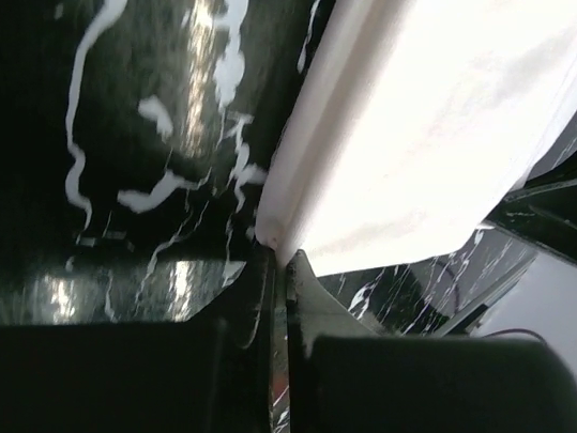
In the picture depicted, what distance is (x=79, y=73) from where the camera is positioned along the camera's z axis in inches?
2.97

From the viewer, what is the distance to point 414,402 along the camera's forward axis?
0.111 ft

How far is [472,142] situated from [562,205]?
0.454 feet

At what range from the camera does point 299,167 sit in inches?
4.85

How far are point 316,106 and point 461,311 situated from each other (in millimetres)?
524

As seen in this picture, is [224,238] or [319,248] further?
[319,248]

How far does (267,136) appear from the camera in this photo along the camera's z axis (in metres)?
0.118

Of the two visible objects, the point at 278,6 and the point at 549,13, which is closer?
the point at 278,6

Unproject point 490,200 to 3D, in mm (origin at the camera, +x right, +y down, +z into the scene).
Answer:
(124, -10, 255)

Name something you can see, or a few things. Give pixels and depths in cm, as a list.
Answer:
- white cloth (446, 105): 15.7 cm

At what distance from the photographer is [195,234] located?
0.122 meters

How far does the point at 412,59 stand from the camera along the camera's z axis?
0.126 m

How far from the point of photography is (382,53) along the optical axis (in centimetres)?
11.2

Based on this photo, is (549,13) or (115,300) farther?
(549,13)

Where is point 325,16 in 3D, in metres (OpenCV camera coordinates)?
(0.010, -0.052, 0.106)

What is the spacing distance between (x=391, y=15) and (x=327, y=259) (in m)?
0.090

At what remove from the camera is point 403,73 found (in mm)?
127

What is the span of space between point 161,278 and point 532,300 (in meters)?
0.882
